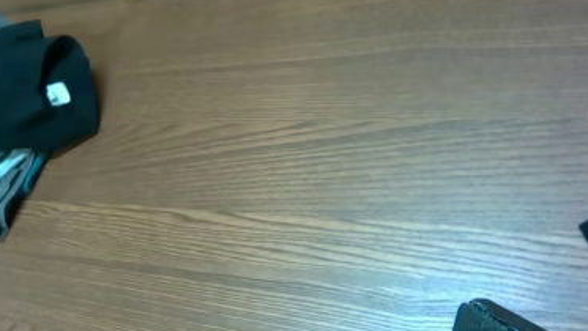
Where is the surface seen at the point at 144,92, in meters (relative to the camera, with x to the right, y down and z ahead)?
(-0.218, -0.107, 0.719)

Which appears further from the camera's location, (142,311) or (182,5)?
(182,5)

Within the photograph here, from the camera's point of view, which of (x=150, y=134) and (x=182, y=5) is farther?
(x=182, y=5)

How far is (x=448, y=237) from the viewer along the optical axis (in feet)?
1.739

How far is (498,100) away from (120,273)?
46.8cm

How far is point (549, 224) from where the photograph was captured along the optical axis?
515mm

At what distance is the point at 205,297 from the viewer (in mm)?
560

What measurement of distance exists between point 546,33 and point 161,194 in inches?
18.89

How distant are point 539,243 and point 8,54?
2.198ft

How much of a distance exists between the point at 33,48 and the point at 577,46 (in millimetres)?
659

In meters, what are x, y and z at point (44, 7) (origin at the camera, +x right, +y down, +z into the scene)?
(-0.460, -0.293, 0.874)

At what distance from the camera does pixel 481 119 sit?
1.895 ft

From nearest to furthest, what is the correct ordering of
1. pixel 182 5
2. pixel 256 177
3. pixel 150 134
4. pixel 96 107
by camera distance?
pixel 256 177
pixel 150 134
pixel 96 107
pixel 182 5

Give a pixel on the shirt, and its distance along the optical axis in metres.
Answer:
[5,93], 0.640 metres

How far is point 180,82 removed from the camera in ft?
2.324

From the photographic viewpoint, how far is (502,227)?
52.4cm

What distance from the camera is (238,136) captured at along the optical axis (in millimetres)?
642

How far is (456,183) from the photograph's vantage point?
553 millimetres
